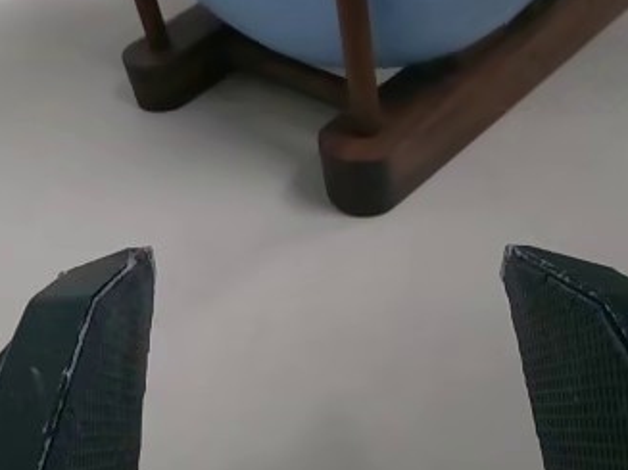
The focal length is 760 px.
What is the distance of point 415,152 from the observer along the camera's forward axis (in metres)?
0.22

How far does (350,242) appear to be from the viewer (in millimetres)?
217

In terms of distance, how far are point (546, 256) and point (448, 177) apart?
134 mm

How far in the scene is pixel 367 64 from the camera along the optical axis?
0.639 ft

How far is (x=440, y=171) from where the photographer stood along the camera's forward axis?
0.23m

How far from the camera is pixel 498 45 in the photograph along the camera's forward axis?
23.7cm

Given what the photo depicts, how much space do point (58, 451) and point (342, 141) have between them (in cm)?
15.7

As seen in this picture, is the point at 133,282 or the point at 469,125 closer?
the point at 133,282

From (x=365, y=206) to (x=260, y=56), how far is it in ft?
0.25

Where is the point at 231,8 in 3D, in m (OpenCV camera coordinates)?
(-0.025, -0.070, 0.229)

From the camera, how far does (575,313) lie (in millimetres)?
83

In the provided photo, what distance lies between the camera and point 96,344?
0.245 feet

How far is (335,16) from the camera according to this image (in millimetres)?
200

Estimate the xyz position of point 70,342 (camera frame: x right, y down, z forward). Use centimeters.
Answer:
(-2.3, 1.0, 7.1)

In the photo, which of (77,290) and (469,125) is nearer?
(77,290)

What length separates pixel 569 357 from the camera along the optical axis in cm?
8.6

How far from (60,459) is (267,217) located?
16.8 centimetres

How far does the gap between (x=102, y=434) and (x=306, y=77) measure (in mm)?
191

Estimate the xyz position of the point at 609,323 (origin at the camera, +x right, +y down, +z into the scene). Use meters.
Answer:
(0.029, 0.009, 0.076)
